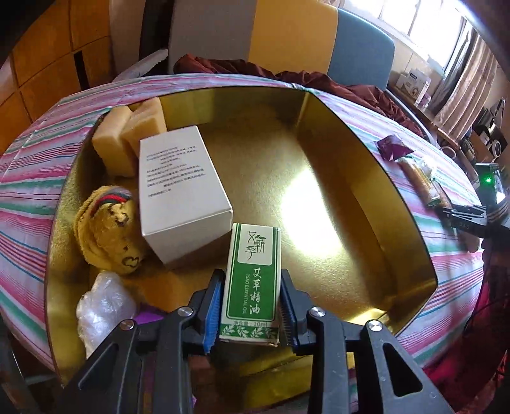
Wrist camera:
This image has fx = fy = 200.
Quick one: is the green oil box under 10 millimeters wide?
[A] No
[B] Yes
A

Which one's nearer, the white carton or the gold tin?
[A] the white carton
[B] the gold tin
A

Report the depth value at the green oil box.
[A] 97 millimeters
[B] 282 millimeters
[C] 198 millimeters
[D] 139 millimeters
A

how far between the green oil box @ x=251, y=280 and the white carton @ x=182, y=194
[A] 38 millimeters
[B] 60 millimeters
B

